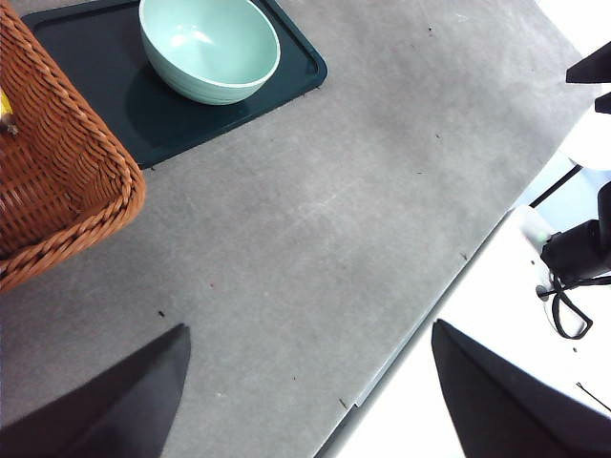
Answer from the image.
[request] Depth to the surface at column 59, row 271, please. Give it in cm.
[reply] 30.2
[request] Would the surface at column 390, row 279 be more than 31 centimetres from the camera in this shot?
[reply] yes
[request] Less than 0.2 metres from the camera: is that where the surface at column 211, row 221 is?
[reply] no
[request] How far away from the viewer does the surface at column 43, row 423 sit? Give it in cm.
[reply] 7.5
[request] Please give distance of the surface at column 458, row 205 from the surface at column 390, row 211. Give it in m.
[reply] 0.102
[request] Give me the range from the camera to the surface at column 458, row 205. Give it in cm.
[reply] 50.9
